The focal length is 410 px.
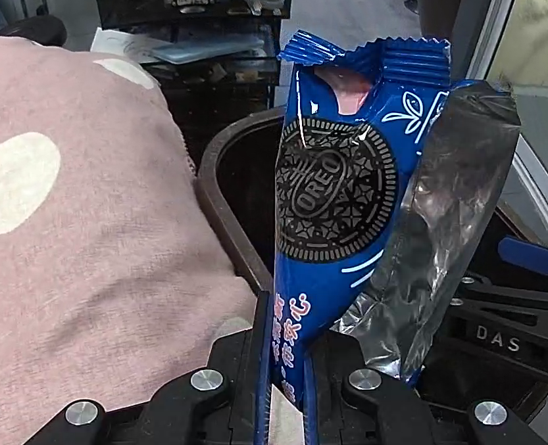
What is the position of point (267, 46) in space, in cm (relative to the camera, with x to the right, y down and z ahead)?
(-1.5, -34.2, 73.8)

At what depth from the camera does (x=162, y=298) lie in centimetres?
17.1

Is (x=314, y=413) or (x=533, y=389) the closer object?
(x=314, y=413)

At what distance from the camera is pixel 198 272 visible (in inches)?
8.03

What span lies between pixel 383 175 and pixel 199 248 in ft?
0.484

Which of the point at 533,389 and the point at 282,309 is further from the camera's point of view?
the point at 533,389

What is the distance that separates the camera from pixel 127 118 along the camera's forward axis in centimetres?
26.2

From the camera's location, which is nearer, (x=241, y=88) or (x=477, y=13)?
(x=241, y=88)

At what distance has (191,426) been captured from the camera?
2.62 inches

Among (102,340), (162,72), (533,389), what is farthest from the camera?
(162,72)

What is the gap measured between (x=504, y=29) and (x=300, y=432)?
5.209ft

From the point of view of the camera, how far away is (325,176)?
92 millimetres

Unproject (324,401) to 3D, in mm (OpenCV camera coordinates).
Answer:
(10, 37, 77)

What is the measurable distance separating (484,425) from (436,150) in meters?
0.063

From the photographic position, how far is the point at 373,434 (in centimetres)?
6.9

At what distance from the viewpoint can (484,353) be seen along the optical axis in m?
0.137

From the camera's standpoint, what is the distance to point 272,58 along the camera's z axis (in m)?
0.724

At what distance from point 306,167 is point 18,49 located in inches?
13.62

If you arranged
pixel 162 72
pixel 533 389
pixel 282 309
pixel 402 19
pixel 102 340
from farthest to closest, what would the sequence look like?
pixel 402 19, pixel 162 72, pixel 533 389, pixel 102 340, pixel 282 309

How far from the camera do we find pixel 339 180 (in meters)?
0.091

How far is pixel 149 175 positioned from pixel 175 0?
0.472 metres

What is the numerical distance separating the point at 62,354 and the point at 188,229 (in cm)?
10.5

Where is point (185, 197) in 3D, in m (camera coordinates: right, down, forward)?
(-0.057, -0.016, 0.256)
